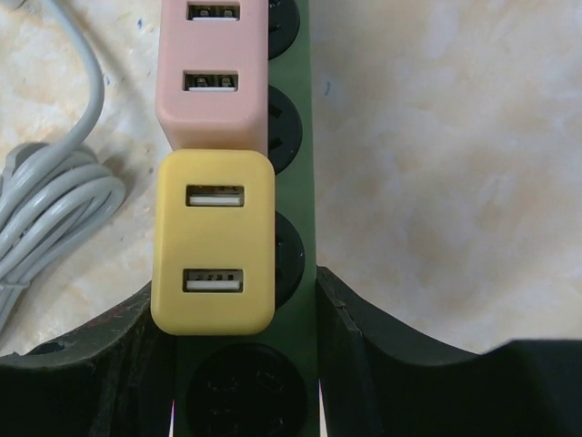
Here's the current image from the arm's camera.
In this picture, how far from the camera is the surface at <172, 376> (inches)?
About 5 in

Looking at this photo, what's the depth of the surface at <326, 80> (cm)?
About 20 cm

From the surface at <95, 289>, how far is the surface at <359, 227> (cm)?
About 15 cm

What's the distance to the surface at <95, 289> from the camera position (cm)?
About 21 cm

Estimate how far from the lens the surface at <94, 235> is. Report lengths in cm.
About 21 cm

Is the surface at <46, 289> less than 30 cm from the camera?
Yep

